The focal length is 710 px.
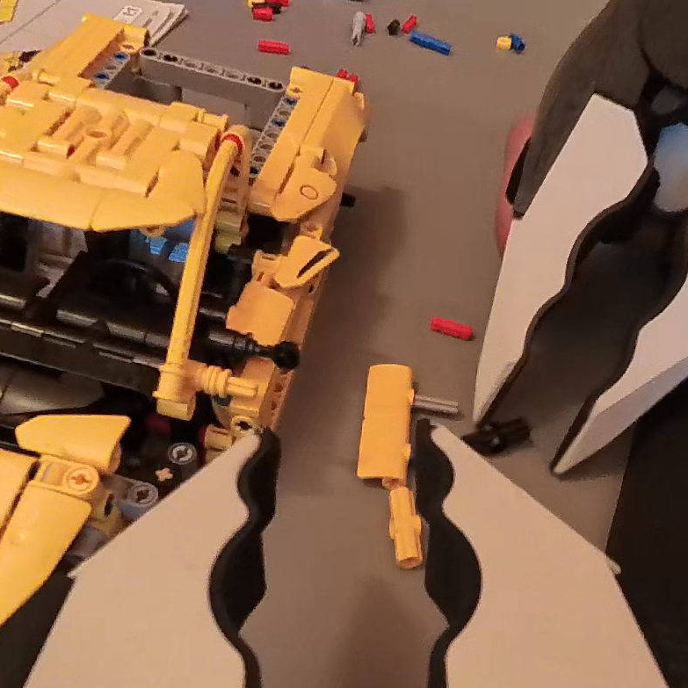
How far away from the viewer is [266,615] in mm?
179

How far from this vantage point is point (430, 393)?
0.248m

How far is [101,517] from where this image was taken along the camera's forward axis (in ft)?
0.525

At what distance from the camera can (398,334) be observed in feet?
0.877
